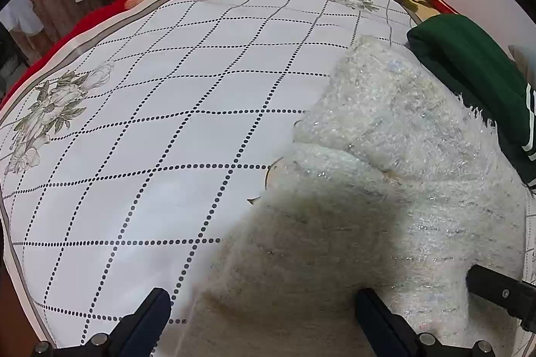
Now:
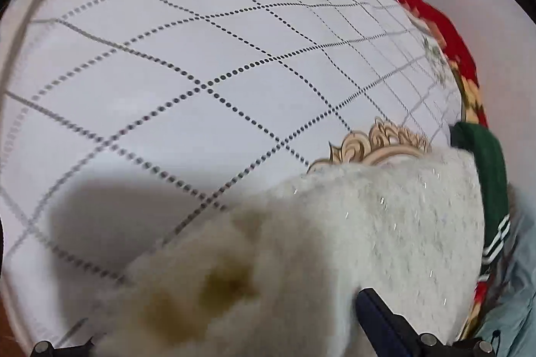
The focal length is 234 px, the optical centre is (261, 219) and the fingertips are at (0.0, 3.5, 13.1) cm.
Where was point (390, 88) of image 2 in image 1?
[302, 72]
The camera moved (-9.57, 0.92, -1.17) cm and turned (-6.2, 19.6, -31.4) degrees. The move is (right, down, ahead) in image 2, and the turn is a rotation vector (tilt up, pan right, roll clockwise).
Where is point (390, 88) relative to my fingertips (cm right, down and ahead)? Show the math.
Match in image 1: (302, 72)
Lens distortion: too large to triangulate
Depth by eye ≈ 20.5 cm
Right of the camera ≈ 14.6 cm
Down from the camera ≈ -14.8 cm
Offset = (right, down, depth) - fingertips = (14.6, -14.8, 20.5) - (0.0, 3.5, 13.1) = (14.6, -18.3, 7.4) cm
Would the fingertips close on that exact spot? no
